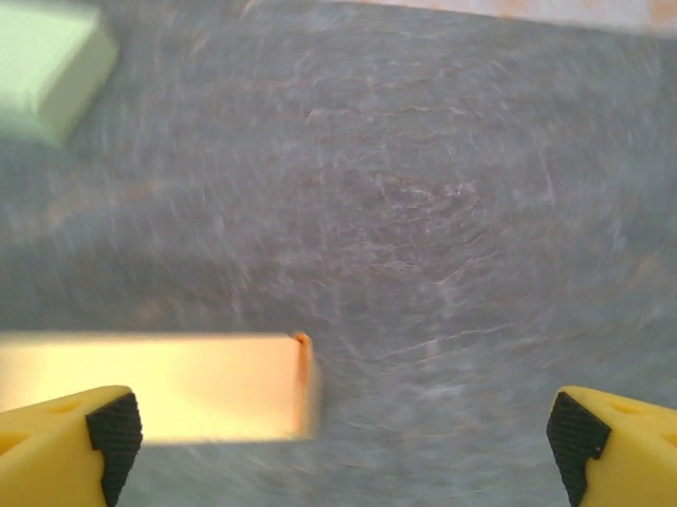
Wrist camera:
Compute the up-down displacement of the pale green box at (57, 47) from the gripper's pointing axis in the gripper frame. 0.075 m up.
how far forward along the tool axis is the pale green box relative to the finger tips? 0.298 m.
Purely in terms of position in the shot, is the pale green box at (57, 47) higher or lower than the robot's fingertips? Higher.
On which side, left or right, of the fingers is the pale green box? Left.
